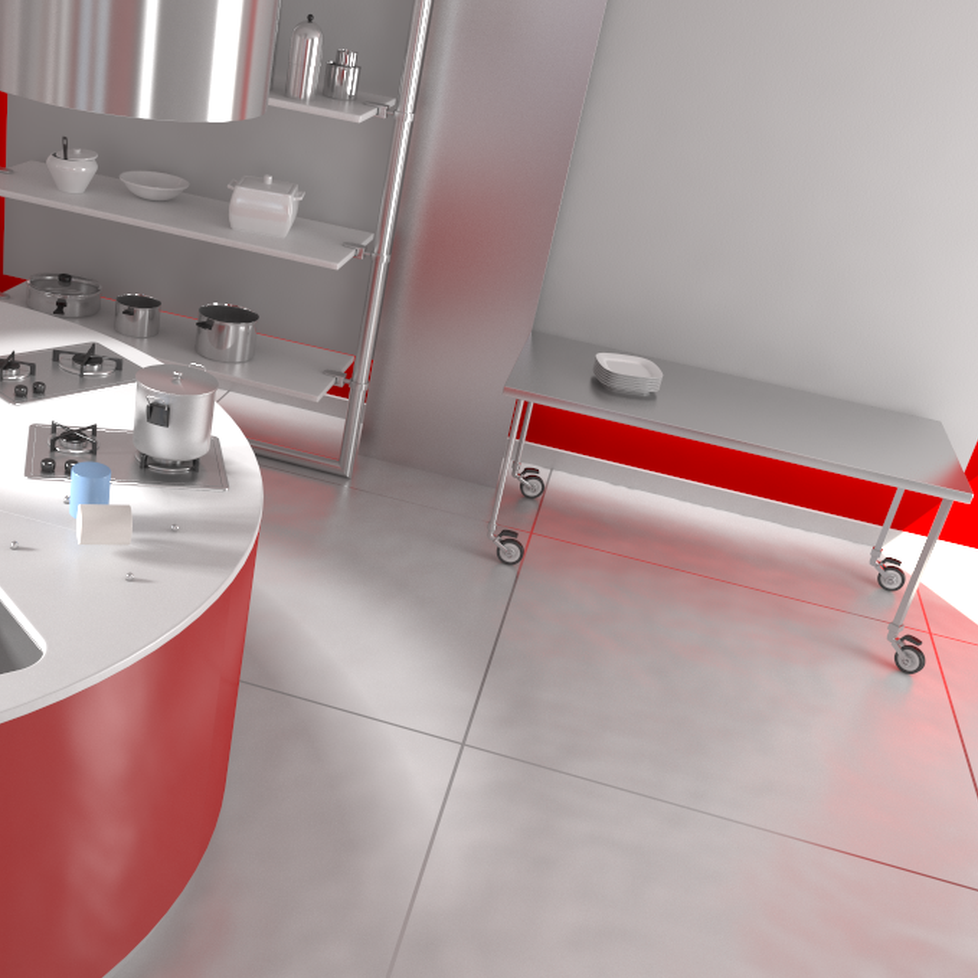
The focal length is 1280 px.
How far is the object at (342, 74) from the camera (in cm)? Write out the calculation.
Edge pixels: (341, 48), (341, 100)
True size ~ 18.4 cm
Size in the image = 100 - 48 = 52 px
Distance from the camera = focal length * true size / size in the image = 1280 * 18.4 / 52 = 452.9 cm
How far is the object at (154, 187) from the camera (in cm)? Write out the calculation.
Edge pixels: (119, 178), (188, 186)
True size ~ 27.0 cm
Size in the image = sqrt((188 - 119)**2 + (186 - 178)**2) = 69 px
Distance from the camera = focal length * true size / size in the image = 1280 * 27.0 / 69 = 500.9 cm
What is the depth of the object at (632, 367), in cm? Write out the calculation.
Edge pixels: (596, 361), (659, 369)
True size ~ 22.8 cm
Size in the image = sqrt((659 - 596)**2 + (369 - 361)**2) = 64 px
Distance from the camera = focal length * true size / size in the image = 1280 * 22.8 / 64 = 456.0 cm
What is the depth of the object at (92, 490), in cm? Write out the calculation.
Edge pixels: (75, 463), (75, 518)
True size ~ 11.4 cm
Size in the image = 518 - 463 = 55 px
Distance from the camera = focal length * true size / size in the image = 1280 * 11.4 / 55 = 265.3 cm
